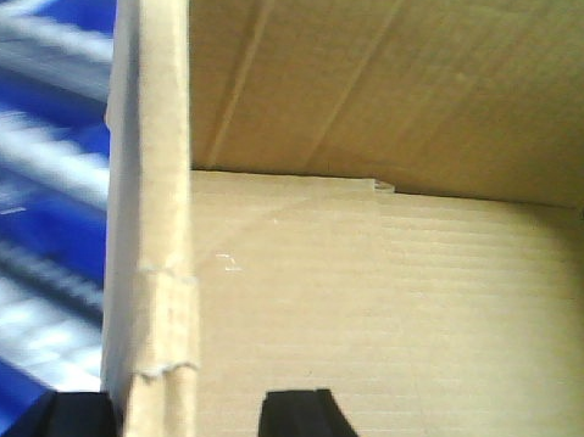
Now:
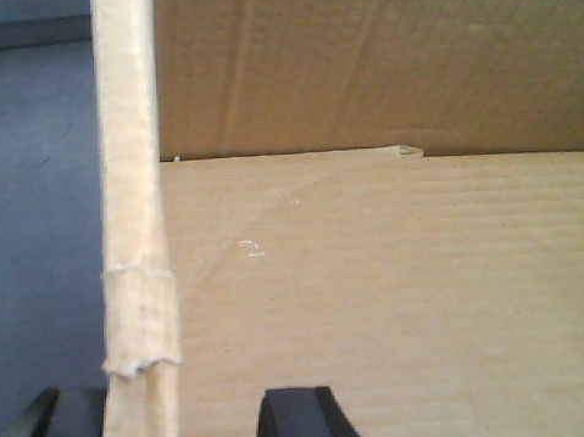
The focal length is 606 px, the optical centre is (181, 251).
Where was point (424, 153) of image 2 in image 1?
[396, 190]
